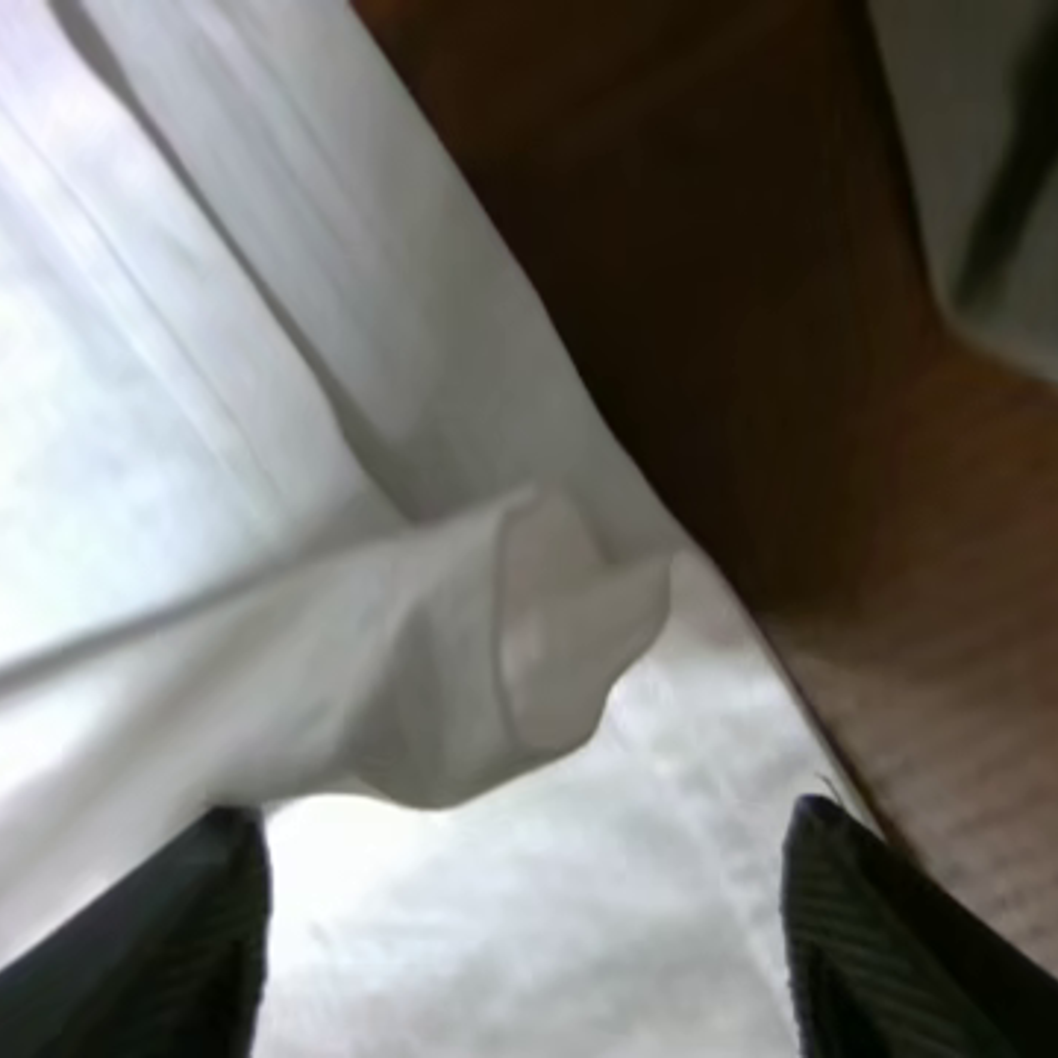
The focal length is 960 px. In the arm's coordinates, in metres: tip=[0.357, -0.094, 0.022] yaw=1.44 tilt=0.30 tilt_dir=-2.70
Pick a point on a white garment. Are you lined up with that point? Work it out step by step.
White garment: at (24, 598)
Spot straight below the gripper: (563, 749)
Error right in the image ≈ -0.079 m
Error up in the image ≈ 0.016 m
Image right, in the arm's axes = (cos(yaw), sin(yaw)) = (cos(1.44), sin(1.44)) = (0.130, 0.991)
Image up, in the arm's axes = (-sin(yaw), cos(yaw)) = (-0.991, 0.130)
Move = error right * image right + error up * image up = -0.079 * (0.130, 0.991) + 0.016 * (-0.991, 0.130) = (-0.026, -0.076) m
Target = tip + move = (0.357, -0.094) + (-0.026, -0.076) = (0.331, -0.170) m
Distance to move = sqrt((-0.026)^2 + (-0.076)^2) = 0.080 m
Lined up (within 0.02 m)? 0.080 >= 0.02, so no
